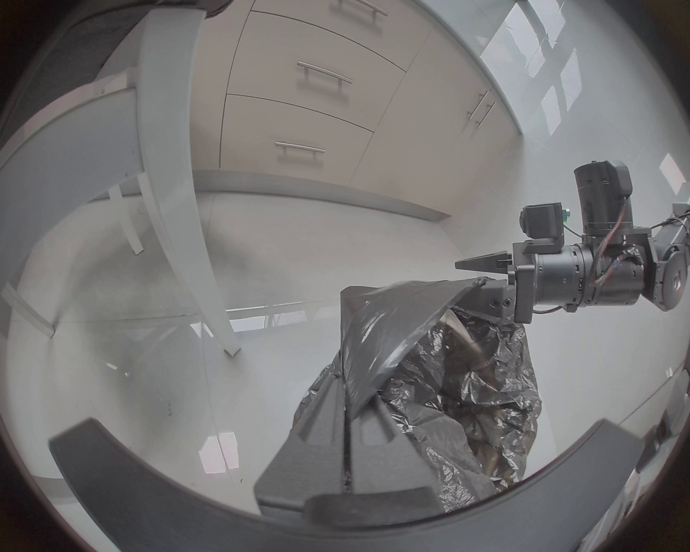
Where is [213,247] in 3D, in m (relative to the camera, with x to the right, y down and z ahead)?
(-0.347, -0.078, 0.430)

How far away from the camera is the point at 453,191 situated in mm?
880

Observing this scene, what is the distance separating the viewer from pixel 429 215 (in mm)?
1087

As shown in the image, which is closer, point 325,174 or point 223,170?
point 223,170

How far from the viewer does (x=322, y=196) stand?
74.2cm

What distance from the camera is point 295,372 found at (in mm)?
345

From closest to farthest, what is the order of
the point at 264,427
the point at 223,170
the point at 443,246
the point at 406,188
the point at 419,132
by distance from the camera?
the point at 264,427 → the point at 223,170 → the point at 419,132 → the point at 406,188 → the point at 443,246

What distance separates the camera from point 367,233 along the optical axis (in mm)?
740

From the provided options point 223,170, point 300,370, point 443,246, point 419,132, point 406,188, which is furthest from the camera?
point 443,246

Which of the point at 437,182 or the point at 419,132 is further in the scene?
the point at 437,182

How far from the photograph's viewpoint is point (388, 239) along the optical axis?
0.78 m

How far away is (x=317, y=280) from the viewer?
0.51 metres

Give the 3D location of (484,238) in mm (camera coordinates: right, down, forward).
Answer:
(809, -226, 913)

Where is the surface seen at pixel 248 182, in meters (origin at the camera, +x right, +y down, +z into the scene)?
(-0.335, -0.333, 0.569)

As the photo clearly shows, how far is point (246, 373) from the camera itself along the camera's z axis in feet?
1.00

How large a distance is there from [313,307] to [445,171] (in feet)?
2.79

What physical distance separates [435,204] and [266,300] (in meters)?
0.97

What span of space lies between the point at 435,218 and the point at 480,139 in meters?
0.58

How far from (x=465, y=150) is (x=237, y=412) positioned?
1.18 metres

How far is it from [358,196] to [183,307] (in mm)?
759

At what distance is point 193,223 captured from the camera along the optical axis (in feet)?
0.32

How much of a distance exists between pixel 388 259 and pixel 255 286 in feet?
1.55

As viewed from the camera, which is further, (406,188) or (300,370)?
(406,188)
